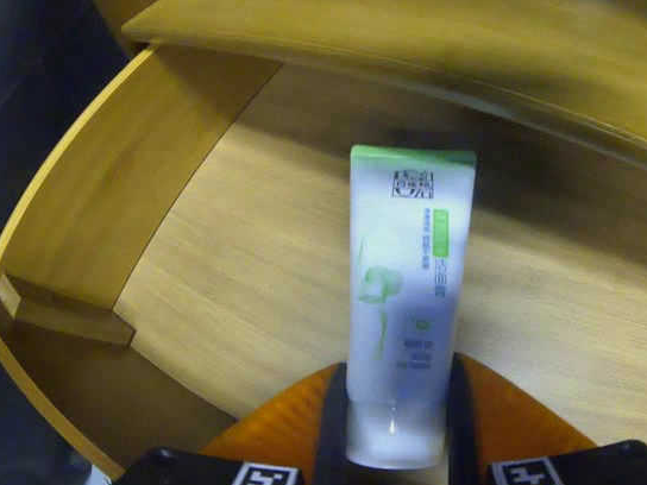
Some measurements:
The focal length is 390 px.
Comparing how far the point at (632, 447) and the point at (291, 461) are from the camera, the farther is the point at (291, 461).
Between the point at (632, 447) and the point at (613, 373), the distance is 14 centimeters.
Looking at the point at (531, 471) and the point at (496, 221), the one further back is the point at (496, 221).
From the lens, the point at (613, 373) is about 16 centimeters away.
